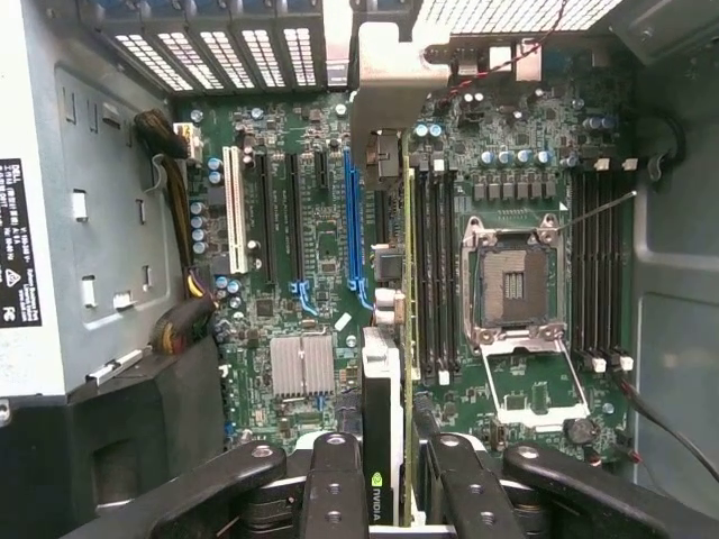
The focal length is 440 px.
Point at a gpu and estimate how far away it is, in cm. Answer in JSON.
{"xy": [383, 427], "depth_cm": 11.9}
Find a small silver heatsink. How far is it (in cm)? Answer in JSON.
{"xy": [301, 364], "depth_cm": 32.1}
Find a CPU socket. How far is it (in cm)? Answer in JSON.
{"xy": [510, 280], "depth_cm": 32.5}
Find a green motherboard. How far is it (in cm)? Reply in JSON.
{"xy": [320, 241], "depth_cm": 31.9}
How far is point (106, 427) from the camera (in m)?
0.187
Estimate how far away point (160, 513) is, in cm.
7.7
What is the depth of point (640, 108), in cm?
31.2
